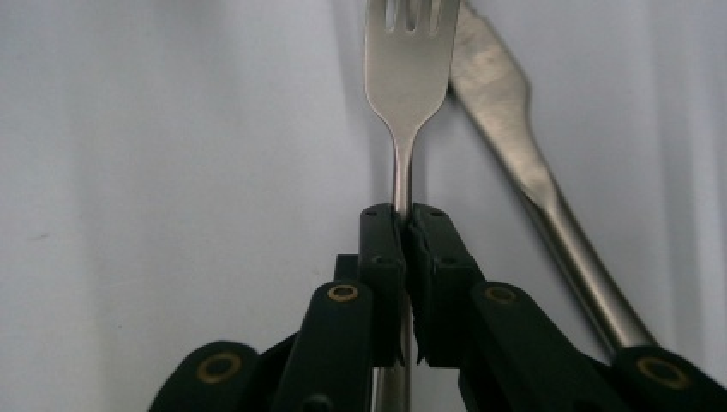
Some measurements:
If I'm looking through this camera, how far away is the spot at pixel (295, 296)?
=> 11.6 centimetres
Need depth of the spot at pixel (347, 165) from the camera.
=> 11.4 centimetres
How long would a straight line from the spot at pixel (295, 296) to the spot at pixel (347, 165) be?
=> 4.3 centimetres
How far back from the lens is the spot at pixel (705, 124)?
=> 11.4 centimetres
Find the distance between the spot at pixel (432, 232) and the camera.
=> 8.0 centimetres
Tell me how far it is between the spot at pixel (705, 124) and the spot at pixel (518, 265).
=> 7.2 centimetres
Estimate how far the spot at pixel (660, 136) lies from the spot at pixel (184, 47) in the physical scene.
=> 14.8 centimetres
